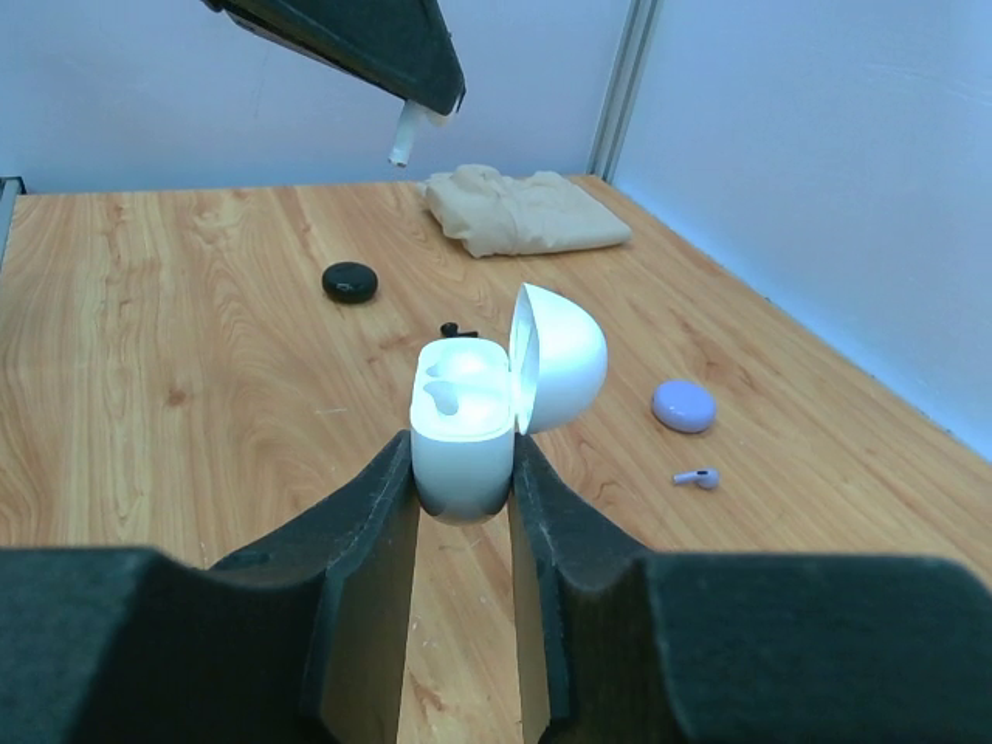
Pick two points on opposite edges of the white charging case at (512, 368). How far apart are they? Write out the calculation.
Actual size: about 4.7 cm
Edge pixels: (416, 481), (569, 302)
Apparent size = sqrt((569 - 416)^2 + (481 - 302)^2) = 235 px
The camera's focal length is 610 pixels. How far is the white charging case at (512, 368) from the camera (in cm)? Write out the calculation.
Distance from the camera = focal length * actual size / apparent size = 610 * 4.7 / 235 = 12.2 cm
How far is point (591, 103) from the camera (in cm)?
85.2
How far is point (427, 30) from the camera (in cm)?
17.0
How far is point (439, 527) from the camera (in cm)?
36.5
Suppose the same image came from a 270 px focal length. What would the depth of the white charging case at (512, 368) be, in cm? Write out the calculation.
Distance from the camera = focal length * actual size / apparent size = 270 * 4.7 / 235 = 5.4 cm
